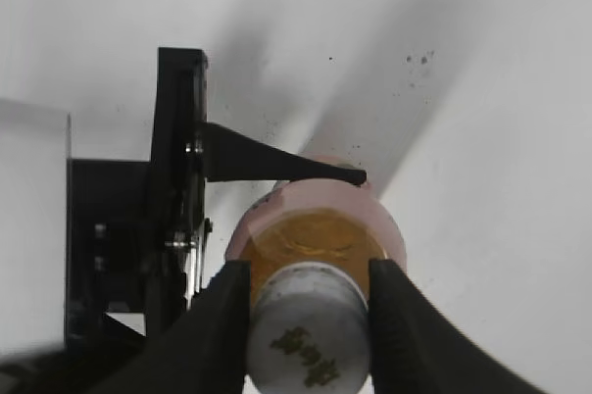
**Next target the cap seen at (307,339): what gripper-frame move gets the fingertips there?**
Left 0.1 centimetres, down 0.0 centimetres, back 1.6 centimetres

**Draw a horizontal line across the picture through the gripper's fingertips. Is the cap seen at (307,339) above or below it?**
Below

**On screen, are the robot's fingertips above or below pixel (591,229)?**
Below

